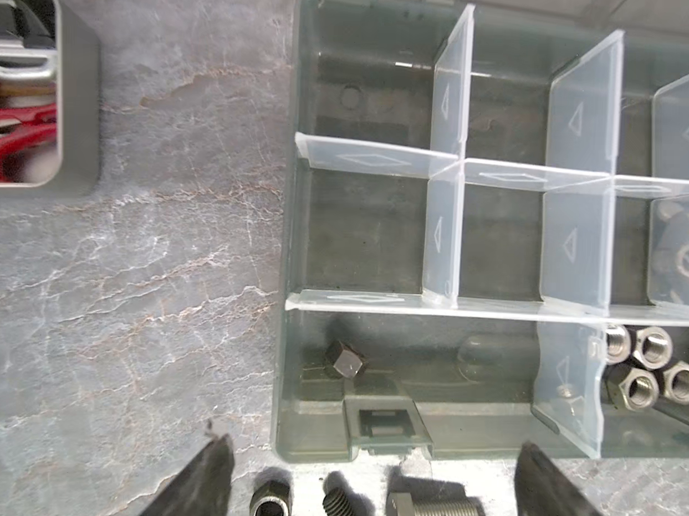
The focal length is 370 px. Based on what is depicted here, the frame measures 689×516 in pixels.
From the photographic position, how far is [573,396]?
0.584 ft

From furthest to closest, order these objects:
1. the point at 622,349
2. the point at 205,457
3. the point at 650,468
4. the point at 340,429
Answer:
the point at 650,468
the point at 622,349
the point at 340,429
the point at 205,457

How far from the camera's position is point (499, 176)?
17.8cm

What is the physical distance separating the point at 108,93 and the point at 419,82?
6.51 inches

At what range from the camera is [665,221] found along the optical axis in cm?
19.8

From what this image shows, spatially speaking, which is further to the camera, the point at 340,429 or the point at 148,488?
the point at 148,488

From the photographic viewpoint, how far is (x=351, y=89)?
203 mm

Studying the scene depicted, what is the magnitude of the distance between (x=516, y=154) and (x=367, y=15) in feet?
0.36

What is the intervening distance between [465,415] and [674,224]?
0.500 ft

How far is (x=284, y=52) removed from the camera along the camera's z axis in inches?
8.05

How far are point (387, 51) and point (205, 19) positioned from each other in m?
0.10

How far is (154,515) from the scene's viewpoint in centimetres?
7.4

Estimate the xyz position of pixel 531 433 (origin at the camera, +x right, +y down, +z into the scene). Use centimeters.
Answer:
(9.6, 8.4, 18.6)

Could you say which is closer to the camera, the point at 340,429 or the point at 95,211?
the point at 340,429

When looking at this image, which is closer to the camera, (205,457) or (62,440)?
(205,457)

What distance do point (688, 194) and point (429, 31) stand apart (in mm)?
153

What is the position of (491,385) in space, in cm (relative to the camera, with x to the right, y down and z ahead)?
(8.6, 6.9, 21.2)

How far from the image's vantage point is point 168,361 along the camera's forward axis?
0.21m

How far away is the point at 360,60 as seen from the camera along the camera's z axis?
0.658 ft

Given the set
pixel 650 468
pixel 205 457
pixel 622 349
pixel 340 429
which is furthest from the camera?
pixel 650 468

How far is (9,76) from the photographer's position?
176 mm

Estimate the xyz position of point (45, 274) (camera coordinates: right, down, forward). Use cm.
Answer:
(-15.2, 0.8, 20.2)

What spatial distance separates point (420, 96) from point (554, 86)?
0.253ft
